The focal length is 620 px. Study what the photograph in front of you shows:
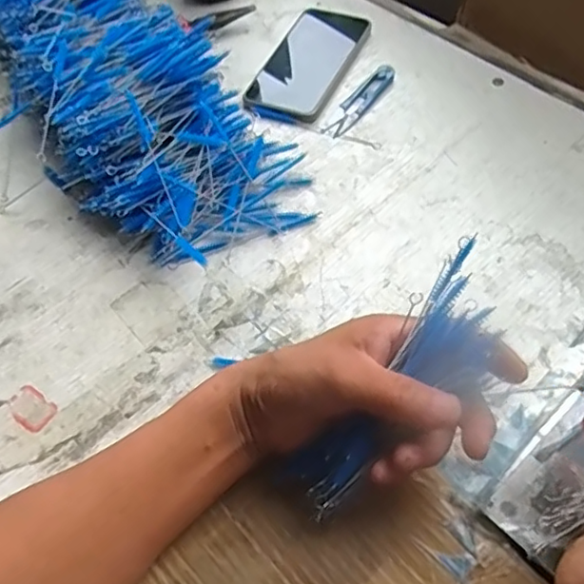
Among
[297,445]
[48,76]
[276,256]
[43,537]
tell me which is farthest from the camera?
[48,76]

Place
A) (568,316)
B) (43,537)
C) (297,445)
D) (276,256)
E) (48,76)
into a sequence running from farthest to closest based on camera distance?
1. (48,76)
2. (276,256)
3. (568,316)
4. (297,445)
5. (43,537)

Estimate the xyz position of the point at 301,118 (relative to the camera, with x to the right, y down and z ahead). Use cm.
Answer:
(1.0, -16.7, 59.3)

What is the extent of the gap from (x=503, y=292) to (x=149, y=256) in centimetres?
28.0

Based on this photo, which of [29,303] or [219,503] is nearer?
[219,503]

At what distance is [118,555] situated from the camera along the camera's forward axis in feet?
1.103

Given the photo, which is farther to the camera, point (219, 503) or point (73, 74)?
point (73, 74)

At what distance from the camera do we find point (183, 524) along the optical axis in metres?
0.359

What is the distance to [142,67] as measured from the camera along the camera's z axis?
543 mm

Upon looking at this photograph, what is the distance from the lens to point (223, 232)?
50.5 centimetres

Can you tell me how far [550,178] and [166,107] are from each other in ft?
1.098

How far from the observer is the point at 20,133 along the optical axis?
1.918 ft

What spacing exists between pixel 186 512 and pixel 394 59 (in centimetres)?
49.2

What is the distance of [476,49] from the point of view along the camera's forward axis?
25.40 inches

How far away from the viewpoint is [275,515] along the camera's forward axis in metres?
0.379

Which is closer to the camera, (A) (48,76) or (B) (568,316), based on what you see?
(B) (568,316)

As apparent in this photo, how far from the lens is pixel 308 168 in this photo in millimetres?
553

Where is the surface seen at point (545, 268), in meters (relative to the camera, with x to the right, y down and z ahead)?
(0.196, -0.018, 0.478)

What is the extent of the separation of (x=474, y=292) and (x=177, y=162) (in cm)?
25.8

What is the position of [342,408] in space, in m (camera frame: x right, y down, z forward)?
(0.028, 0.064, 0.340)

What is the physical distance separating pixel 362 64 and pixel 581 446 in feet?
1.413

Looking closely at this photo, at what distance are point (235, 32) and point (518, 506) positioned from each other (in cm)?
55.6

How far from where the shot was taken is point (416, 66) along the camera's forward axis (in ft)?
2.072
